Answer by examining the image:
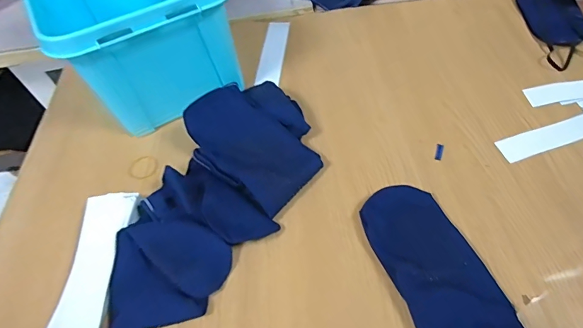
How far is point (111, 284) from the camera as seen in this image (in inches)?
16.13

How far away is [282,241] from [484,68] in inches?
14.89

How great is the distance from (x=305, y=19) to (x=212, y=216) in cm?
40.6

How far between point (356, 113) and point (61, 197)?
0.354 meters

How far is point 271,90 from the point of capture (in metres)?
0.518

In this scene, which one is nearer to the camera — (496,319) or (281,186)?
(496,319)

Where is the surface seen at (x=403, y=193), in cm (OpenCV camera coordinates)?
(12.4, 3.2, 42.7)

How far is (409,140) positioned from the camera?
0.483 m

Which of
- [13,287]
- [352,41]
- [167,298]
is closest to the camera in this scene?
[167,298]

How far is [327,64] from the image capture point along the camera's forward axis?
590mm

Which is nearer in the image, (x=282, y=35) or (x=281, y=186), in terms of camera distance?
(x=281, y=186)

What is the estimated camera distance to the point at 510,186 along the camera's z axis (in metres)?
0.418

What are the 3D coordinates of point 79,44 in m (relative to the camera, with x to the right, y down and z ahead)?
(-0.198, -0.116, 0.431)

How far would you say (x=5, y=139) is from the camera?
2.987ft

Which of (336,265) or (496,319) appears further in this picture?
(336,265)

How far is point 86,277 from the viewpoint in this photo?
0.414m

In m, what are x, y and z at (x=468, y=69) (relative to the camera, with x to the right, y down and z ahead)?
(0.256, -0.137, 0.546)

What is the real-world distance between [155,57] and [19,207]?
0.725ft

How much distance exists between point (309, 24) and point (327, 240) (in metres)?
0.394

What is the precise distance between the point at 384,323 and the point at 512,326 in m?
0.110

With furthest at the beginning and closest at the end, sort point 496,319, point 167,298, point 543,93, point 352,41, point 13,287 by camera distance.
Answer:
point 352,41 > point 543,93 > point 13,287 > point 167,298 > point 496,319

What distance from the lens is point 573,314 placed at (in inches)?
12.79

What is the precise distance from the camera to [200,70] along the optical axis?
0.533 meters
